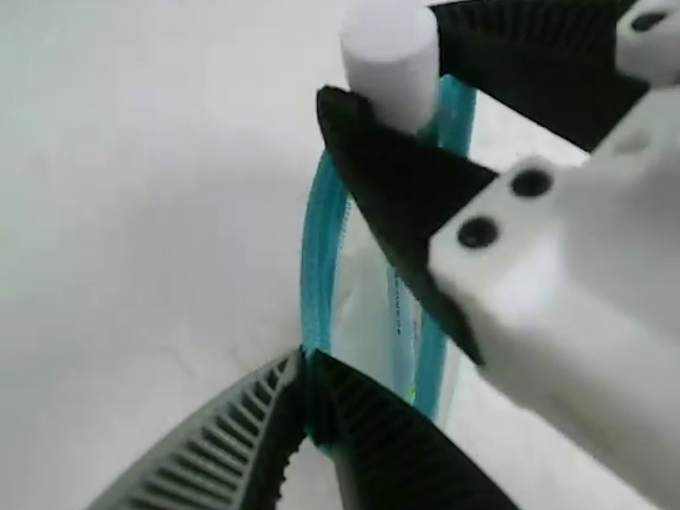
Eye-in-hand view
Quick one: depth of the spot at pixel <0, 296> in inches?
Answer:
Depth: 13.7 inches.
the depth at the spot at pixel <76, 369> in inches?
Answer:
The depth is 13.1 inches.
How far away from the viewer does the spot at pixel <220, 62> sit in inches?
Answer:
About 13.9 inches.
Would you say the spot at pixel <426, 437> is behind the spot at pixel <202, 247>, depth-wise, from the camera's view?
Answer:
no
How far is the spot at pixel <317, 469> from me, looking through this camera in inches?
Answer:
Around 12.1 inches.
Could you estimate how far the spot at pixel <613, 498> is from the camera in inches?
Answer:
11.4 inches.
